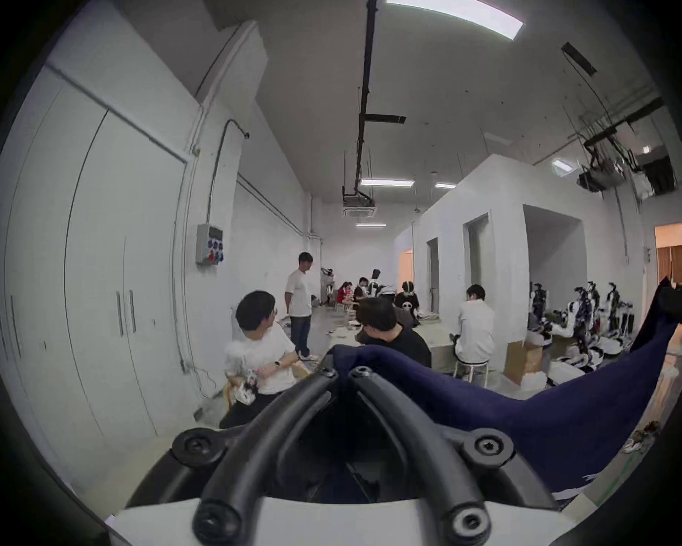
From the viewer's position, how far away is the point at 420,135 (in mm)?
5016

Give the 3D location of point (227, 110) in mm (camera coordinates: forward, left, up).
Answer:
(1808, 1379, 1955)

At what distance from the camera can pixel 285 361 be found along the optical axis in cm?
125.1

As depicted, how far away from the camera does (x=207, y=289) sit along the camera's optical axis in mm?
1857

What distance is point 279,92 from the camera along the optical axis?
338.9 centimetres

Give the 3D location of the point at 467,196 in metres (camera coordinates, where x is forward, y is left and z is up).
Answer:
(3.132, -2.220, 1.343)

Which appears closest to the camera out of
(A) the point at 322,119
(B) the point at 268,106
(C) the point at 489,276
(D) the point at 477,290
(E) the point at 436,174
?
(D) the point at 477,290

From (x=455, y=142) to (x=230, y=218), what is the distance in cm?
642.4

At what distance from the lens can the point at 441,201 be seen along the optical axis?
424.7 centimetres

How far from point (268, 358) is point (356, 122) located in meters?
5.680

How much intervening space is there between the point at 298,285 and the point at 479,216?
118.86 inches

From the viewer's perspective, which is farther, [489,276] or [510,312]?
[489,276]

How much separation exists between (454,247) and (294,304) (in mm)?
3159

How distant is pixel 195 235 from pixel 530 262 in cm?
629.7

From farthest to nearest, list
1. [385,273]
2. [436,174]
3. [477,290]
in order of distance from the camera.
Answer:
[385,273]
[436,174]
[477,290]

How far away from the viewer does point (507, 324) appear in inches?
85.58

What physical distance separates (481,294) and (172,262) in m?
2.985

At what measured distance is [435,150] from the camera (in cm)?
562.8

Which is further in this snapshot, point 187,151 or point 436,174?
point 436,174

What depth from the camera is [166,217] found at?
1263 mm

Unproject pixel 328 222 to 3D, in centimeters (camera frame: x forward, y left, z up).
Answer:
(928.1, 54.4, 224.7)

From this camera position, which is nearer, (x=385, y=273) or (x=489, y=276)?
(x=489, y=276)

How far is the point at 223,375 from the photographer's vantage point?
1.937 m
